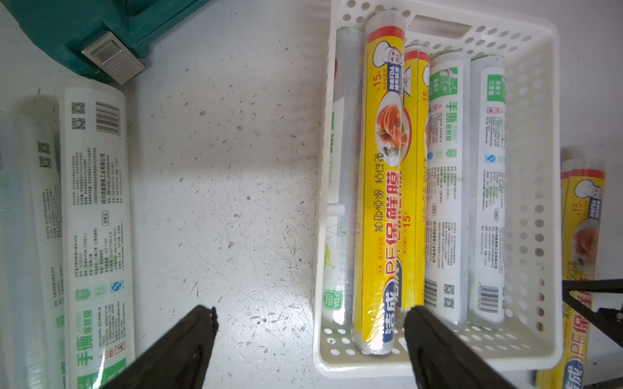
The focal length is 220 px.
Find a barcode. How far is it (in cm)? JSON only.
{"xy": [107, 112], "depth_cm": 20.8}
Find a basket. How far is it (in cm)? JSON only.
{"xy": [479, 30], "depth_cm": 24.1}
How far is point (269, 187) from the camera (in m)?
0.265
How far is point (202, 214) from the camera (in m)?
0.252
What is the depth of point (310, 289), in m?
0.267
